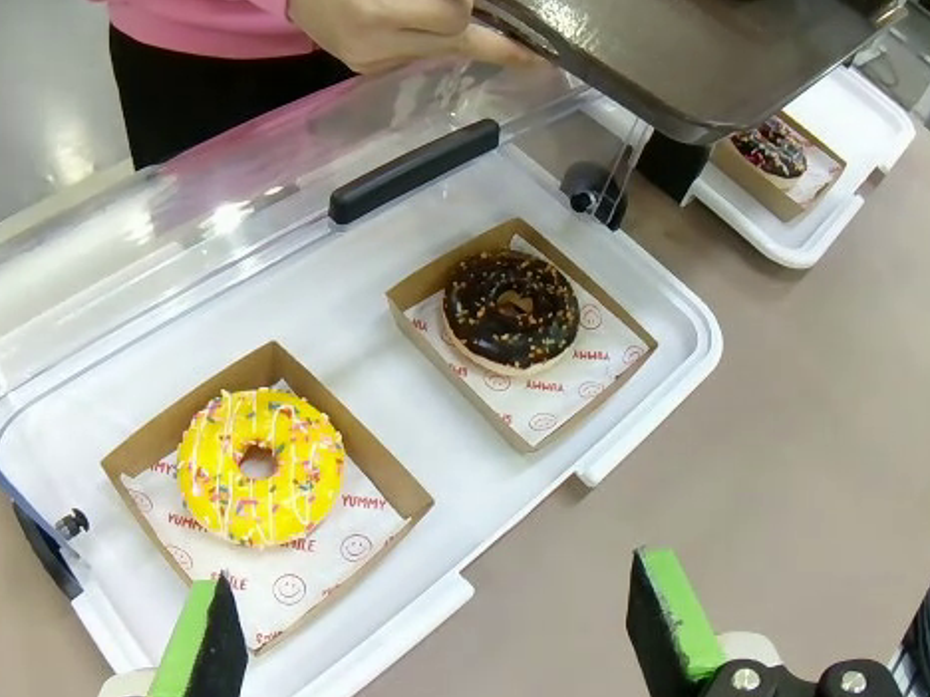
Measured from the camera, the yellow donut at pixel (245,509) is 15 inches away.
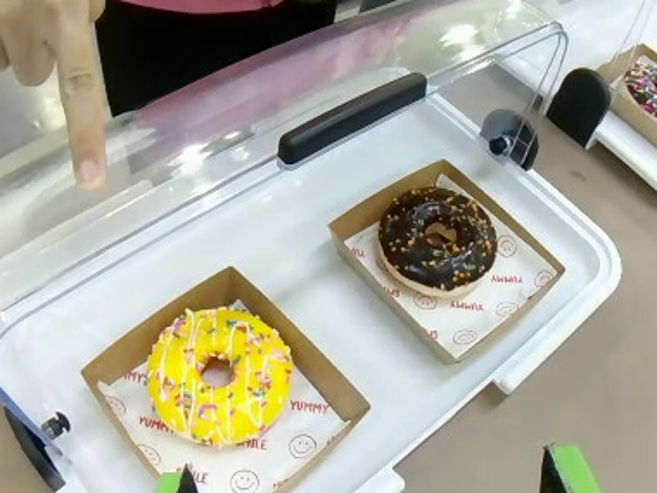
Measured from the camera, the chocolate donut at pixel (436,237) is 19 inches away.
